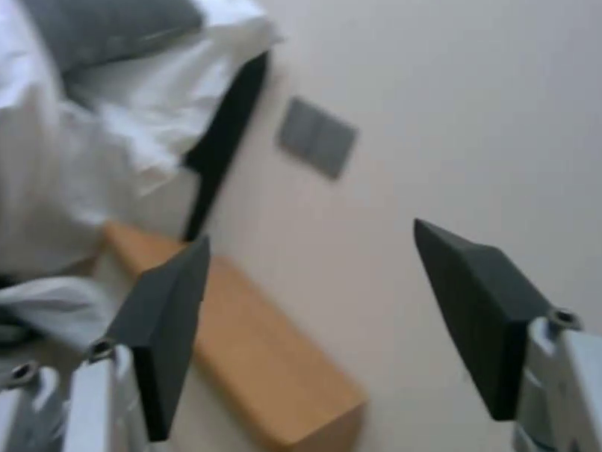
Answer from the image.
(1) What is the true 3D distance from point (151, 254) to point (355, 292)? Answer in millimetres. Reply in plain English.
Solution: Around 379 mm.
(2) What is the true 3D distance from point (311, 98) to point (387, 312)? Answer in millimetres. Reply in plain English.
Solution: Around 386 mm.
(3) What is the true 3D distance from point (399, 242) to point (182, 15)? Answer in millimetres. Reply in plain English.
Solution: Around 550 mm.
